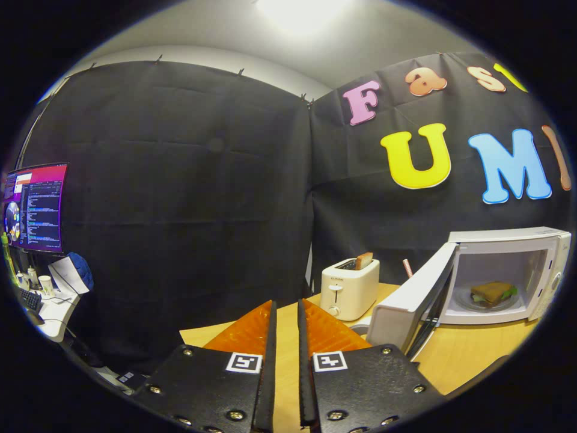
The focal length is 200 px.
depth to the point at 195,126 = 28.7 in
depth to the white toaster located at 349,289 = 17.3 in
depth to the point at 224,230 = 31.3 in
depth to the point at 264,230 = 35.5 in
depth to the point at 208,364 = 2.1 in
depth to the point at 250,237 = 33.8 in
